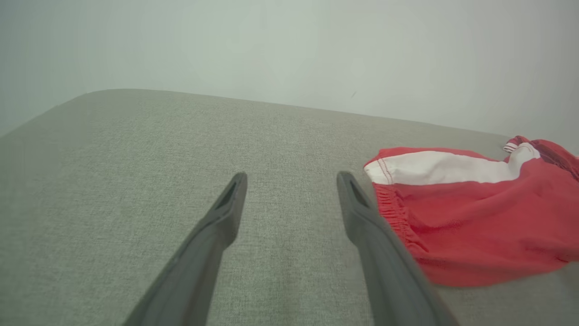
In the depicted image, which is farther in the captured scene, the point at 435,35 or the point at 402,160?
the point at 435,35

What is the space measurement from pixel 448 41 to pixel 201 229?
2.488ft

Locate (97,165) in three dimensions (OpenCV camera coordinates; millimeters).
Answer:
(-208, -7, 226)

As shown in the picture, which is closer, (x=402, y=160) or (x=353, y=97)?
(x=402, y=160)

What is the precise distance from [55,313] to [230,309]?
113 millimetres

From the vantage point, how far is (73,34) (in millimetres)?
493

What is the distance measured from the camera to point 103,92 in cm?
38.4

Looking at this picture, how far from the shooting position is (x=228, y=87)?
1.961 ft

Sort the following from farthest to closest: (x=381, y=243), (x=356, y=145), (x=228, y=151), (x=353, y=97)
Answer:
1. (x=353, y=97)
2. (x=356, y=145)
3. (x=228, y=151)
4. (x=381, y=243)

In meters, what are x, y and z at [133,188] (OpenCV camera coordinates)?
(-0.154, 0.016, 0.209)

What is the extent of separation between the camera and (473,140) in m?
0.443

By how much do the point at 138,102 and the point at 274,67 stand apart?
1.130ft

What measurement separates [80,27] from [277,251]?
0.714 meters

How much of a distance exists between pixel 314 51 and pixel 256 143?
15.56 inches

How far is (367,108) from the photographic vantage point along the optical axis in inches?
25.94

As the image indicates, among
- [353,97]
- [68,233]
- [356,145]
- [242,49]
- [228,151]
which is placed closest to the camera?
[68,233]

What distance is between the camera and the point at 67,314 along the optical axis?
0.428 ft

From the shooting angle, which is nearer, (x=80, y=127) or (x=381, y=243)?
(x=381, y=243)

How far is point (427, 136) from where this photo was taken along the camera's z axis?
16.10 inches

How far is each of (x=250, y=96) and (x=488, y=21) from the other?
660mm

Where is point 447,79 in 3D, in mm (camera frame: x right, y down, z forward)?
(455, -272, 620)

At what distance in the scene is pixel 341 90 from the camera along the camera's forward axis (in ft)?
2.047

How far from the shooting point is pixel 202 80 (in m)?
0.581
